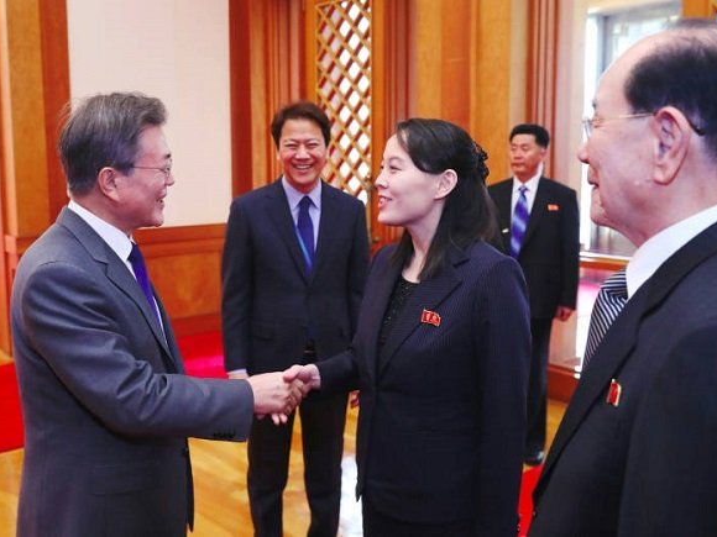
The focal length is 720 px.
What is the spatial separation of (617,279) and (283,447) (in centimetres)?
175

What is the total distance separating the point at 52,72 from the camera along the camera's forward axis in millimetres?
5141

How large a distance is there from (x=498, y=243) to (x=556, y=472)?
102 centimetres

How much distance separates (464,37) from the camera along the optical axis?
4.46 metres

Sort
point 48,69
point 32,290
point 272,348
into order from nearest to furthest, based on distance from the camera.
point 32,290 < point 272,348 < point 48,69

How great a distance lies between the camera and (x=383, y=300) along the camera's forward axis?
176 centimetres

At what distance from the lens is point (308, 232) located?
2612 millimetres

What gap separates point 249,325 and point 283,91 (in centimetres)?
418

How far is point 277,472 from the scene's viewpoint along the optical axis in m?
2.53

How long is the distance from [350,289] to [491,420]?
117 centimetres

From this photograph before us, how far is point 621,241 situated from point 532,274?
19.4 ft

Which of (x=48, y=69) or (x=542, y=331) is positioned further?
(x=48, y=69)

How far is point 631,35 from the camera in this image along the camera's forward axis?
28.1ft

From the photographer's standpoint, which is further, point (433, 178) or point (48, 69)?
point (48, 69)

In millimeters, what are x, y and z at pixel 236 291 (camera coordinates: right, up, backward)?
(-432, -83, -2549)

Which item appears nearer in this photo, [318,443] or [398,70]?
[318,443]

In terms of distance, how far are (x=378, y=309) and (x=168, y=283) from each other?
4360 millimetres

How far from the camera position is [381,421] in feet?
5.56

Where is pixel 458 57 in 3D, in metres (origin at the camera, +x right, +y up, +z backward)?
(0.62, 1.31, -4.48)

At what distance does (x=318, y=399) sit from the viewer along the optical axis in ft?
8.29

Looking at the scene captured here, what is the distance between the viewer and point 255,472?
256cm

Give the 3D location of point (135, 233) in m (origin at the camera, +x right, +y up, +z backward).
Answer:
(-1.66, 0.26, -5.34)

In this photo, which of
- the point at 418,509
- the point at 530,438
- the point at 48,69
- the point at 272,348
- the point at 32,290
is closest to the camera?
the point at 32,290
